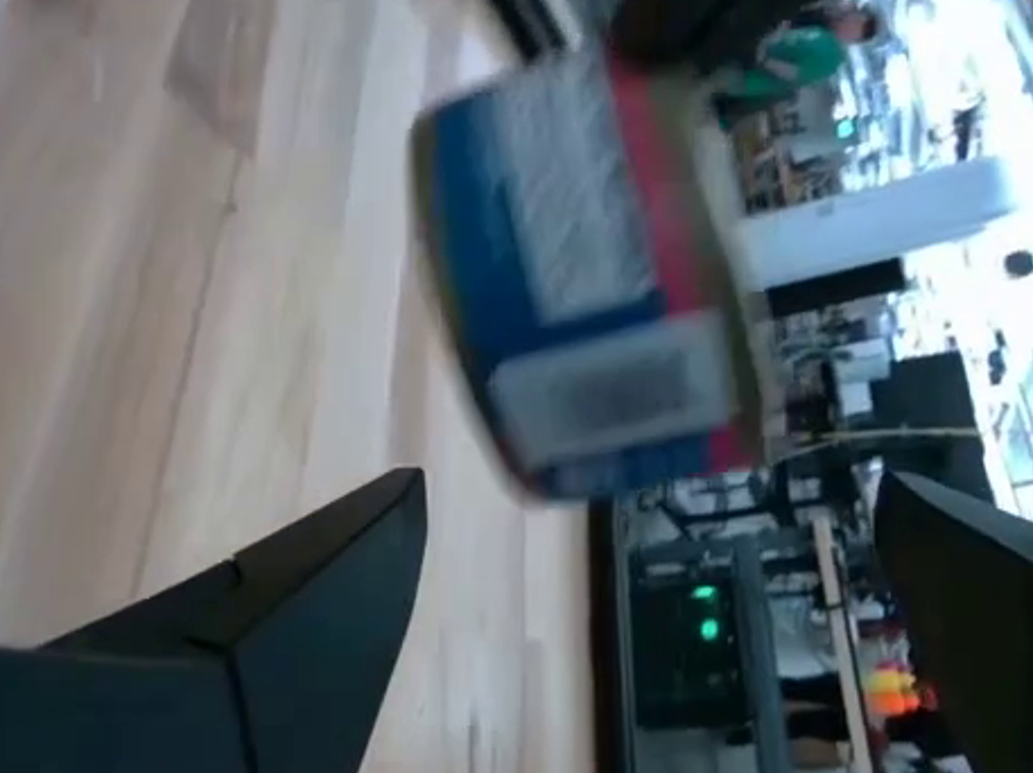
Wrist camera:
The true length of the tin can, not its pixel size, is 3 inches.
The scene depth at the tin can is 4 inches.
